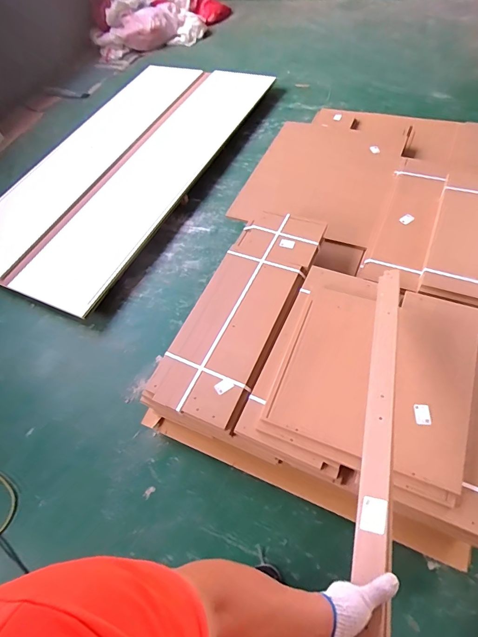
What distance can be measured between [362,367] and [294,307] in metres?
0.381

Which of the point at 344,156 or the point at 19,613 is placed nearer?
the point at 19,613

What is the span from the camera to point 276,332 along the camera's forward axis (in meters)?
1.443

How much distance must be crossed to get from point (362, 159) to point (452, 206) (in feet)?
2.179

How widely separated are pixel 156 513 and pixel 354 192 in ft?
5.621

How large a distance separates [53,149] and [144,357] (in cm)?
154.7

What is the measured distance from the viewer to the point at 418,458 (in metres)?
1.099

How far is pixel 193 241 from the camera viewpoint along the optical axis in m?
2.129

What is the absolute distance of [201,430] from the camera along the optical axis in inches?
53.05

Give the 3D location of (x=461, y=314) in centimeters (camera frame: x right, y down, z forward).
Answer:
(83.1, -1.5, 137.1)

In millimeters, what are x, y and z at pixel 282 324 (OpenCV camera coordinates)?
(173, 25, 1461)

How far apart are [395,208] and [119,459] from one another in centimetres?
171.4

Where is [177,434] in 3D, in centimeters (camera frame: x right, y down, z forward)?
(-24.6, 46.4, 147.2)

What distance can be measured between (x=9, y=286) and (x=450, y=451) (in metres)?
2.130

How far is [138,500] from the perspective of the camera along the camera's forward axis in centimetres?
144.1

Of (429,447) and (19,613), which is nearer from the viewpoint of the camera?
(19,613)

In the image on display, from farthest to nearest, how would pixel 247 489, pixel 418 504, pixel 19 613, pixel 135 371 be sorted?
pixel 135 371 → pixel 247 489 → pixel 418 504 → pixel 19 613

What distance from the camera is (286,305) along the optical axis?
1.501 m

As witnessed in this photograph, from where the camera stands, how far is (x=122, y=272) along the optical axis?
76.28 inches

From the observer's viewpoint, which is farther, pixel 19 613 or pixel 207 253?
pixel 207 253

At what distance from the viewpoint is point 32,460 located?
1584 millimetres

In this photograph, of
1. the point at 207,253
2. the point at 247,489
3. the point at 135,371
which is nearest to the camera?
the point at 247,489

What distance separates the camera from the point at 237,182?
2.340m
